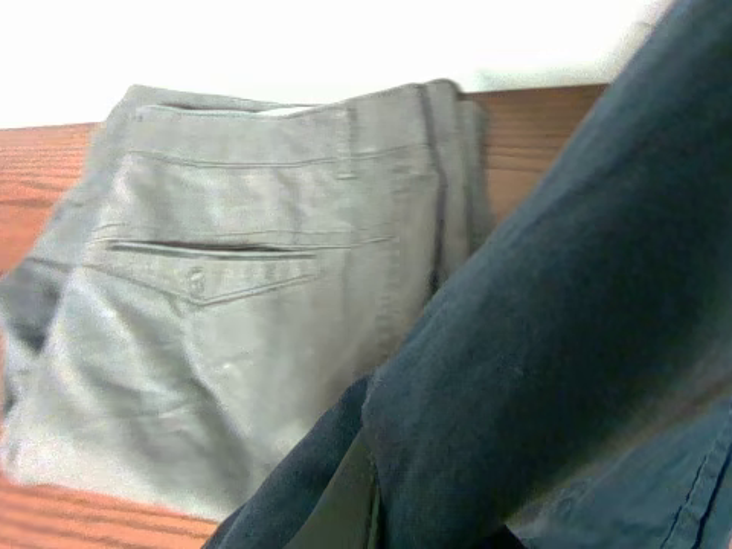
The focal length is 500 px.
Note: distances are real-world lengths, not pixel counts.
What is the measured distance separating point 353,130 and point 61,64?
7.74 inches

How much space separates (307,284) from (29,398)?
0.571 ft

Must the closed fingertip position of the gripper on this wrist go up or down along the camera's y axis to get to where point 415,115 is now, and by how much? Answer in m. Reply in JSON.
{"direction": "up", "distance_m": 0.124}

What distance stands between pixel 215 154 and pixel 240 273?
8.2cm

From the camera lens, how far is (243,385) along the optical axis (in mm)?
271

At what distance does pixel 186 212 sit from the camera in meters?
0.31

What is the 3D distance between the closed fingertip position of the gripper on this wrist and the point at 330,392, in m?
0.17

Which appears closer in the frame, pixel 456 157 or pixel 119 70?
pixel 456 157

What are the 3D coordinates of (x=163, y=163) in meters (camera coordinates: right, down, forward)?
(-0.124, -0.068, 0.315)

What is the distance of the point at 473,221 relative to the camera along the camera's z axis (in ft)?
0.87

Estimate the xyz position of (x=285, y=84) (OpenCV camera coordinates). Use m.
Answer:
(-0.049, -0.118, 0.312)

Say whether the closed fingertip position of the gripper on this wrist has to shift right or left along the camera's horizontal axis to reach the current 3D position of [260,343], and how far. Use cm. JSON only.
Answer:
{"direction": "left", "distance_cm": 6.3}

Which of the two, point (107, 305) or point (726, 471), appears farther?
point (107, 305)

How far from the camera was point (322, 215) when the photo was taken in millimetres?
285

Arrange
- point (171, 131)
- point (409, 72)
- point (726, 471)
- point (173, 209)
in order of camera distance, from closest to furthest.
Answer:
point (726, 471), point (409, 72), point (173, 209), point (171, 131)

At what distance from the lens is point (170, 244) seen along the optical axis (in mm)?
301

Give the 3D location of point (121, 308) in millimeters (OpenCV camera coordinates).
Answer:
(-136, 19, 287)

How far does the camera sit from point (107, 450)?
0.879 ft

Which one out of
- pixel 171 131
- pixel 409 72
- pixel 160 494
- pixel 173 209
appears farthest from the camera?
pixel 171 131

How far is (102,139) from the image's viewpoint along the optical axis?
1.203 ft

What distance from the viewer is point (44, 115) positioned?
0.39 meters

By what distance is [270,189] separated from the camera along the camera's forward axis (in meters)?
0.30

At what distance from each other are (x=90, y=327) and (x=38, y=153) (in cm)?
22.5

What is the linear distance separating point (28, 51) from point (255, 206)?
174 millimetres

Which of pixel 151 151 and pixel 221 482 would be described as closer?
pixel 221 482

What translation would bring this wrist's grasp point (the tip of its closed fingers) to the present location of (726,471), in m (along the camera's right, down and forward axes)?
(0.155, 0.055, 0.113)

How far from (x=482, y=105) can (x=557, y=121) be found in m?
0.05
